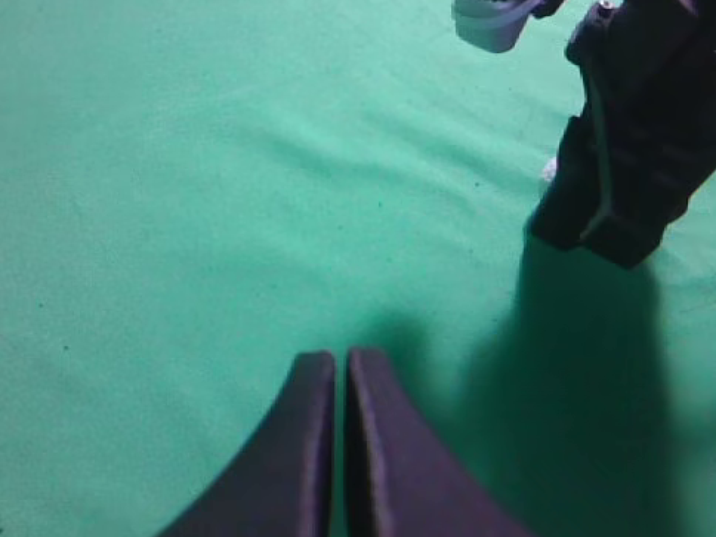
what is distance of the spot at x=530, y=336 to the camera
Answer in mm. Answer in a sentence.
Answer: Looking through the camera, the spot at x=530, y=336 is about 324 mm away.
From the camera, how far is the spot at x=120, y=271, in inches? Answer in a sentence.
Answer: The spot at x=120, y=271 appears at a camera distance of 12.6 in.
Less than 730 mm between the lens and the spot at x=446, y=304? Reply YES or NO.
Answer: YES.
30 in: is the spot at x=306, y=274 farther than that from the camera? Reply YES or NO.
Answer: NO.
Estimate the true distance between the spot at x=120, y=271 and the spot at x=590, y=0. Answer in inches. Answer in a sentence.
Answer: The real-world distance between the spot at x=120, y=271 and the spot at x=590, y=0 is approximately 13.0 in.
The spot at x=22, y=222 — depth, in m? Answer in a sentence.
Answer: The spot at x=22, y=222 has a depth from the camera of 0.328 m.
